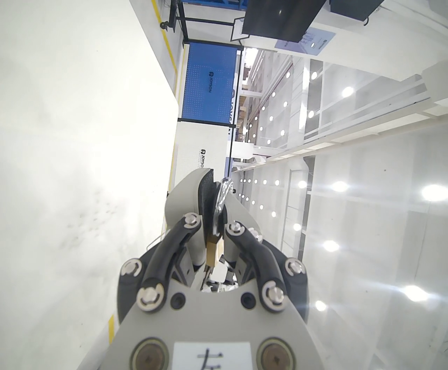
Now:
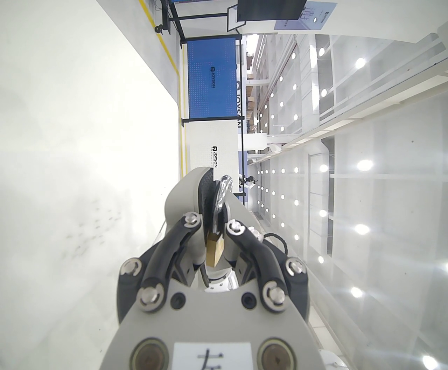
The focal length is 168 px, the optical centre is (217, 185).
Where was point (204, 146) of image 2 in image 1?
[192, 147]
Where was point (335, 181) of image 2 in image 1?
[311, 198]
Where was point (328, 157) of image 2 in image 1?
[307, 174]
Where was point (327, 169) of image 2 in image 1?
[305, 186]
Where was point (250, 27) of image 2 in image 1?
[253, 41]
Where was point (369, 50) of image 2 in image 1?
[356, 82]
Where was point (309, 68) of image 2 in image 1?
[300, 89]
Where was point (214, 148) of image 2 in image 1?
[202, 151]
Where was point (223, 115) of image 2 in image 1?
[215, 120]
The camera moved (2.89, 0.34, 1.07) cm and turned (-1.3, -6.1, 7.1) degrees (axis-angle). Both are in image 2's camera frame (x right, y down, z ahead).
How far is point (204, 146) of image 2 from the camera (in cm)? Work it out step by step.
Same point in image 1: (192, 147)
Lens distortion: small
With the camera's turn undone = (192, 147) rotated by (1.3, 6.1, -7.1) degrees = (205, 146)
Parallax in x = 205 - 204 = 1 px, too small to triangulate
Depth ≈ 318.8 cm
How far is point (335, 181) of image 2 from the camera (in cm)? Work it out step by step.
Same point in image 1: (311, 198)
Lens distortion: small
With the camera's turn undone = (311, 198) rotated by (1.3, 6.1, -7.1) degrees = (337, 181)
Parallax in x = 337 - 335 = 2 px, too small to triangulate
Depth ≈ 416.6 cm
